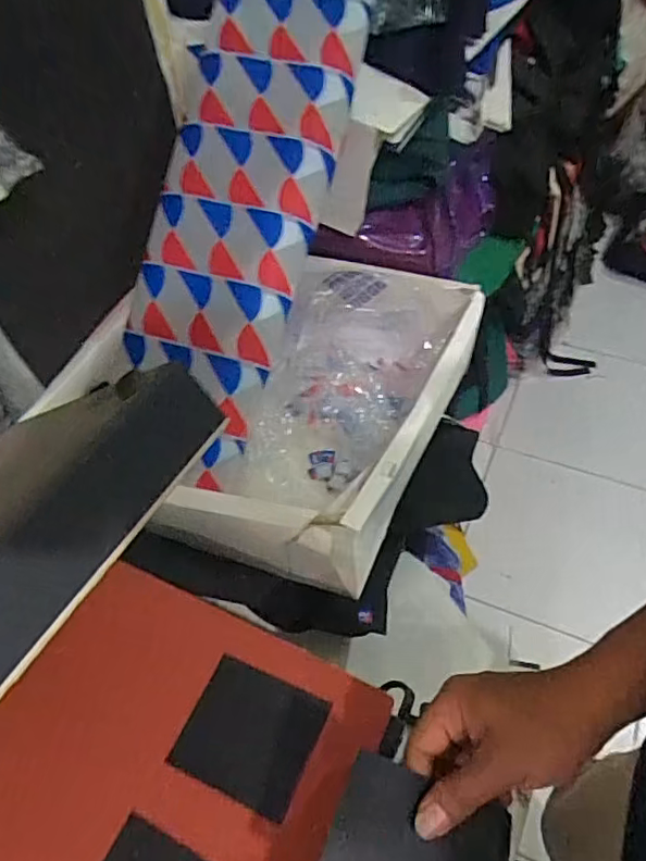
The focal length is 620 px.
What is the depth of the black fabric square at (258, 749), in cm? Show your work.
Edge pixels: (284, 680), (222, 793)
True span ≈ 10.0 cm
Apparent span = sqrt((284 - 222)^2 + (793 - 680)^2) = 129 px
Distance = focal length * true span / apparent span = 620 * 10.0 / 129 = 48.1 cm
